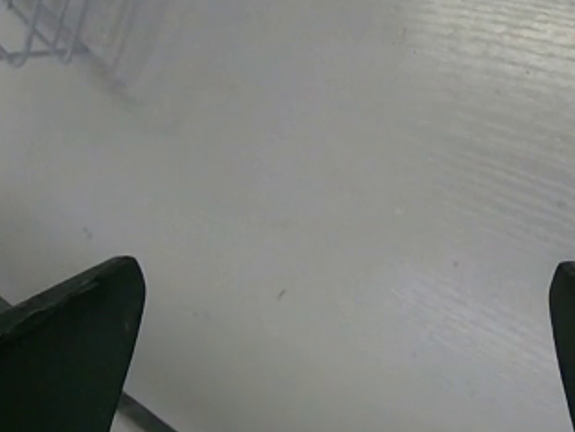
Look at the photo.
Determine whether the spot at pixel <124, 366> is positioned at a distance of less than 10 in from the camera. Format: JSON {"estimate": true}
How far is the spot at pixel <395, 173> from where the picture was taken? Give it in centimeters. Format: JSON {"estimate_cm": 30.7}
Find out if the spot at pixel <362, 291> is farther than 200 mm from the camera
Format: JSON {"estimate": true}
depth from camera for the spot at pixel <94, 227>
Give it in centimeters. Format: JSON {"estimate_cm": 46.3}
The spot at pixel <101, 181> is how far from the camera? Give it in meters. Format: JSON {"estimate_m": 0.453}
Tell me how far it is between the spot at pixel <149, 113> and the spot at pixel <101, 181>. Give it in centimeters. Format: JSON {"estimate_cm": 6.2}
